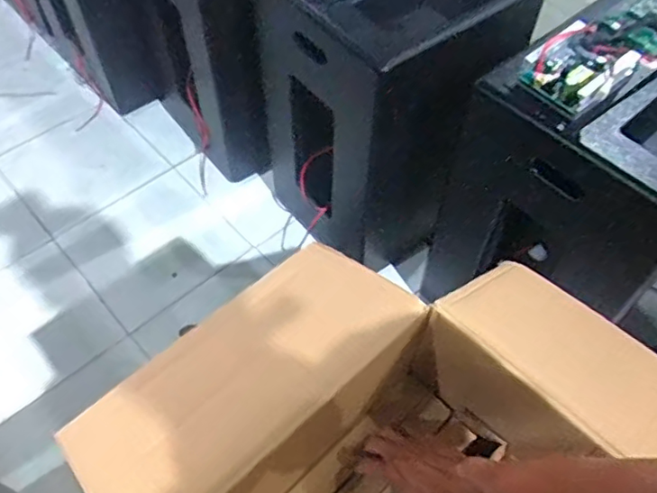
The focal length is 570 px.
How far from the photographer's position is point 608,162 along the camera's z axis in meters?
0.852

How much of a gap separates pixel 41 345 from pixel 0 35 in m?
1.276

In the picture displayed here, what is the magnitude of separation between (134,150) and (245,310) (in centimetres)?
124.7

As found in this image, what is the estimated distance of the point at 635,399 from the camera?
2.215 ft

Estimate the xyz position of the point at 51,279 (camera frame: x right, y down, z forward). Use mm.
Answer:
(-724, 87, 1507)

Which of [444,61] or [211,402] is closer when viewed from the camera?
[211,402]

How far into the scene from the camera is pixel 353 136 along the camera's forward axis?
120.0cm

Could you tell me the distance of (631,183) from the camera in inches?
33.09

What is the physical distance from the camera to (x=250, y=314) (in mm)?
667

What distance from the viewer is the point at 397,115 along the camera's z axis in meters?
1.067

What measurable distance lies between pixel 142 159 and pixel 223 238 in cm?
37.8

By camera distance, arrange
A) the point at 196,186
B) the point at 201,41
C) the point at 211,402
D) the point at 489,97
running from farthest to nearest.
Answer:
the point at 196,186, the point at 201,41, the point at 489,97, the point at 211,402

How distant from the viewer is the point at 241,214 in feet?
5.456

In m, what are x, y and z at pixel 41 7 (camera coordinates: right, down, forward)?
(-0.918, -0.765, 1.850)

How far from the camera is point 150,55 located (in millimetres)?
1534

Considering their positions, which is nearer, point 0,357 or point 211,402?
point 211,402

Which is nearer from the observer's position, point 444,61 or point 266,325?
point 266,325

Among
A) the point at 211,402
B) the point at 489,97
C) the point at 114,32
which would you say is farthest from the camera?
the point at 114,32

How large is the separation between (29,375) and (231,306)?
921mm

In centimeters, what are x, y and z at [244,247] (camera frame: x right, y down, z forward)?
(-23.3, 0.3, 160.0)

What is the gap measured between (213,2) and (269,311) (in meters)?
0.811

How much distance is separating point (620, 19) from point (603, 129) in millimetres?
277

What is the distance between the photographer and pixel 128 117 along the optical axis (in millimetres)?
1806
